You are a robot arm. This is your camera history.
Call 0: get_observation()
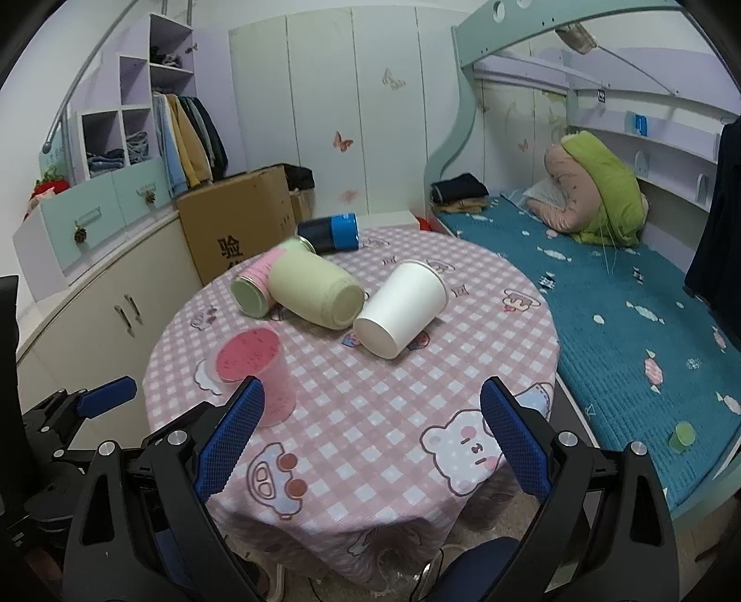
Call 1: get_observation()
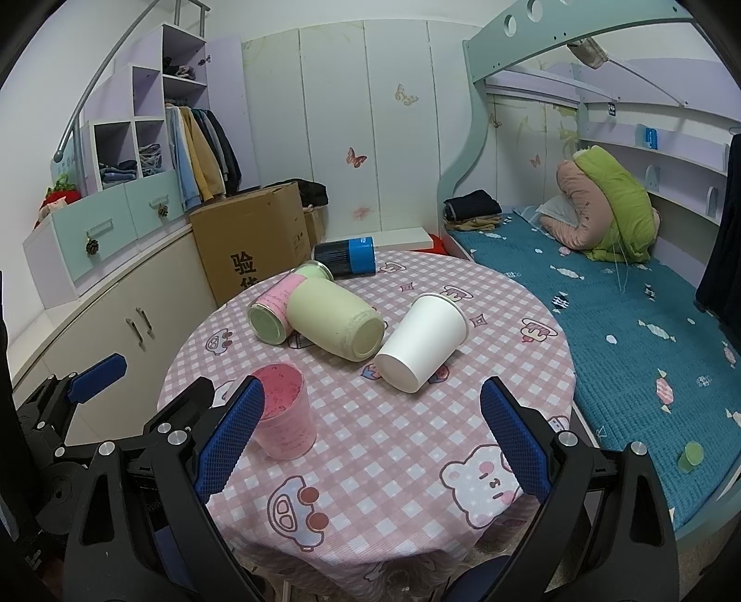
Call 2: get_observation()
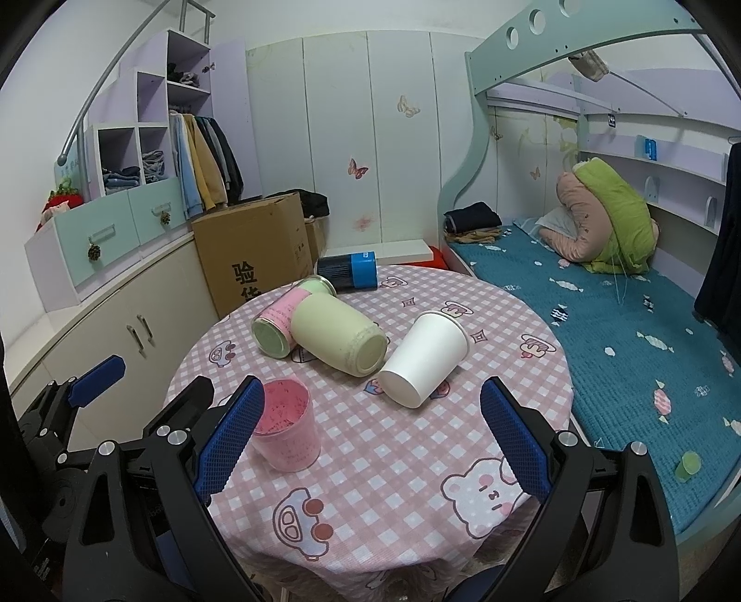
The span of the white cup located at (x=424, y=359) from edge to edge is 5.9 cm.
